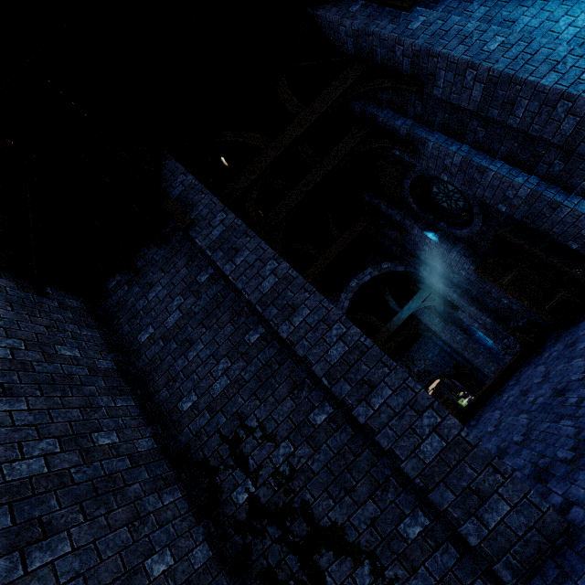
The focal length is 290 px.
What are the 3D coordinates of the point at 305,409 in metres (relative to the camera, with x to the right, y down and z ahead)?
(0.18, 1.63, 4.08)

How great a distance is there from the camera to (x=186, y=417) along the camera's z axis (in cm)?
457

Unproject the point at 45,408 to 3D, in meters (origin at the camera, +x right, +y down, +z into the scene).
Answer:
(-2.90, 1.36, 3.43)

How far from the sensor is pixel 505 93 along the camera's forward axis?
15.4ft

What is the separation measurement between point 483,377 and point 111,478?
20.8 metres

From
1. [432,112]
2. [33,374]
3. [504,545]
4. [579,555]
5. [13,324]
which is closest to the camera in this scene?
[579,555]

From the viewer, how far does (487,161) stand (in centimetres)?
611

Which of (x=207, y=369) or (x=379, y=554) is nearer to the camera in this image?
(x=379, y=554)

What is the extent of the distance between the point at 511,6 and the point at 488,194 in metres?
3.22

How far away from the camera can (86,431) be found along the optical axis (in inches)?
142

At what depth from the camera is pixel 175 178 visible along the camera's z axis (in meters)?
5.98

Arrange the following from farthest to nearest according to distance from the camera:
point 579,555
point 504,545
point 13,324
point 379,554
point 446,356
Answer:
point 446,356
point 13,324
point 379,554
point 504,545
point 579,555

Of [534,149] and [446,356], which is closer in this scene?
[534,149]

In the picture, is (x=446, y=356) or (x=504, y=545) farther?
(x=446, y=356)

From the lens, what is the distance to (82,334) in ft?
16.4

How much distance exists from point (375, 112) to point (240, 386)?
7243 mm

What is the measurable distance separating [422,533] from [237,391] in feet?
9.35

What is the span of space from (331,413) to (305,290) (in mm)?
1748

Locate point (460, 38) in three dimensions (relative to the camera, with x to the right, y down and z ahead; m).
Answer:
(2.84, -4.30, 4.95)

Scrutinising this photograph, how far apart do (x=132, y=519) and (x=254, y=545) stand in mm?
1568

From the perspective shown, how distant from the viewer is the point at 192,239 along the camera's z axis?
5.70 meters

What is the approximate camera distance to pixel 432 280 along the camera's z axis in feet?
40.7

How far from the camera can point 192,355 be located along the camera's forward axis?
4.89m
